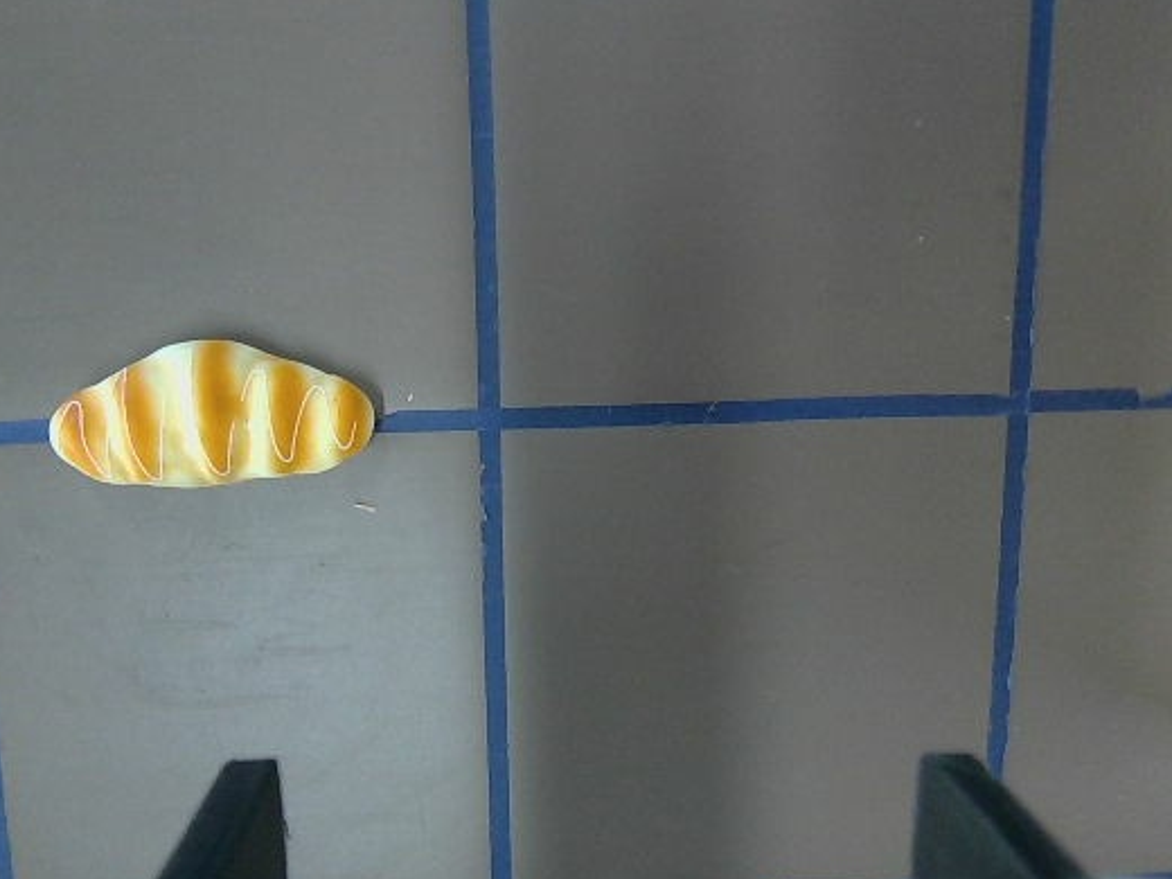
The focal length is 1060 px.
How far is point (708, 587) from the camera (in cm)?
48.4
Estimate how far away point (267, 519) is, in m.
0.475
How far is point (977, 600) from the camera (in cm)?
48.8
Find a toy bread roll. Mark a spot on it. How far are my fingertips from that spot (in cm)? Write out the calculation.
Where the fingertips would meet: pixel (598, 779), depth ≈ 15.9 cm
Toy bread roll: pixel (210, 418), depth ≈ 44.3 cm
Ahead = object depth - fingertip depth = 44.3 - 15.9 = 28.4 cm
Right of the fingertips ≈ -14.3 cm
Down from the fingertips ≈ -8.3 cm
Total distance = √(ahead² + right² + down²) = √(28.4² + (-14.3)² + (-8.3)²) = 32.9 cm
